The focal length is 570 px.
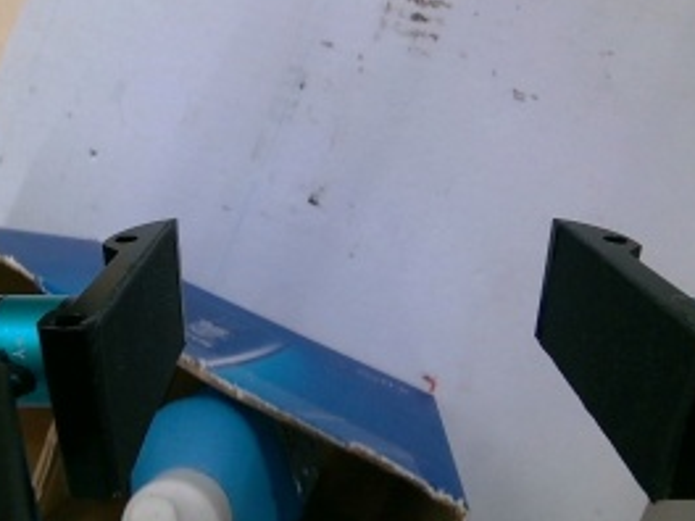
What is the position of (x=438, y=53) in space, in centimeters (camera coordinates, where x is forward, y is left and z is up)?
(36.3, -5.7, 13.2)

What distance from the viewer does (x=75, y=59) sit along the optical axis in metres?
0.38

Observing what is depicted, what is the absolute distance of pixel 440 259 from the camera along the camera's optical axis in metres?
0.36

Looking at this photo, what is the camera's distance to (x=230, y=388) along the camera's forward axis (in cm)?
19.8

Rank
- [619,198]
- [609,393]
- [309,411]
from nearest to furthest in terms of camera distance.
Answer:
[609,393], [309,411], [619,198]

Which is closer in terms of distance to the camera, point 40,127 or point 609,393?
point 609,393

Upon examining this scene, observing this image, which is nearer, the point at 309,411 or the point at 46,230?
the point at 309,411

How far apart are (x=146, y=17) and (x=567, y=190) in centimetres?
29.8

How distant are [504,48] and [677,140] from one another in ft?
0.39

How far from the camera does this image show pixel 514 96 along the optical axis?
36.0 cm

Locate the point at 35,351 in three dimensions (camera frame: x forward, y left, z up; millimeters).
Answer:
(76, 43, -13)

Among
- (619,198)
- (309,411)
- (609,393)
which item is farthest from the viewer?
(619,198)

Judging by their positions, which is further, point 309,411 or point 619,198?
point 619,198

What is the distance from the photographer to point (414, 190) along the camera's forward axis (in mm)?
362

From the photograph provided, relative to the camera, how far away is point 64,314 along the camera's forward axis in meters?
0.07

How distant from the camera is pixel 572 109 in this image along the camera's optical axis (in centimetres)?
35.9

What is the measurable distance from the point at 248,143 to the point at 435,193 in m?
0.12

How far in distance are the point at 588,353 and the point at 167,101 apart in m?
0.34

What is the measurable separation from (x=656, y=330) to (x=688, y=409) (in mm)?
11

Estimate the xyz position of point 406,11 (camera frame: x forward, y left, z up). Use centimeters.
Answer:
(36.4, -3.8, 16.0)

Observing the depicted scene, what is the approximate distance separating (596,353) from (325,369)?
8.08 inches

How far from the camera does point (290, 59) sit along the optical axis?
36.7cm

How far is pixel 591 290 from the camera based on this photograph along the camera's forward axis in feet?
0.32
